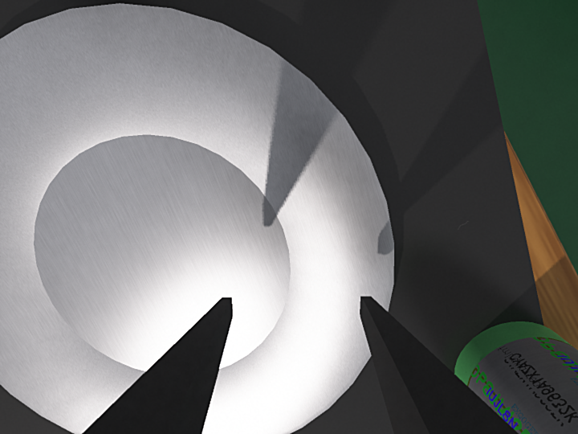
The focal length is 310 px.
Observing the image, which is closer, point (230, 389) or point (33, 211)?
point (33, 211)

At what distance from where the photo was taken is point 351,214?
16.1 cm

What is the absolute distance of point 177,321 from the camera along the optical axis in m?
0.193

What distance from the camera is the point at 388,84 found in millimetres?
156

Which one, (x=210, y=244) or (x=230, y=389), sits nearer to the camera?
(x=210, y=244)

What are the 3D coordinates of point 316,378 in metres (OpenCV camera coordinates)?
(0.017, 0.098, 0.189)

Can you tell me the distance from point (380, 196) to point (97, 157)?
0.151m

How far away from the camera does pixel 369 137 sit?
163mm

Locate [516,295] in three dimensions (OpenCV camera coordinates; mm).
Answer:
(134, 46, 184)

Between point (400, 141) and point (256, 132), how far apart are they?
7.5cm

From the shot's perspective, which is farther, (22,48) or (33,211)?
(33,211)

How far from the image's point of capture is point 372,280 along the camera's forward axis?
0.555 feet

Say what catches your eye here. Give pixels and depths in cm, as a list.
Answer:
- plate (179,218): 17.5 cm

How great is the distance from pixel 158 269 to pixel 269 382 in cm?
9.8

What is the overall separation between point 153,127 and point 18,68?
65 millimetres

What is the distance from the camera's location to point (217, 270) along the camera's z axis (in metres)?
0.183

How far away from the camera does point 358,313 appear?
17.6 cm

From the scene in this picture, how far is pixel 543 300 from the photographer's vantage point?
18.4 cm
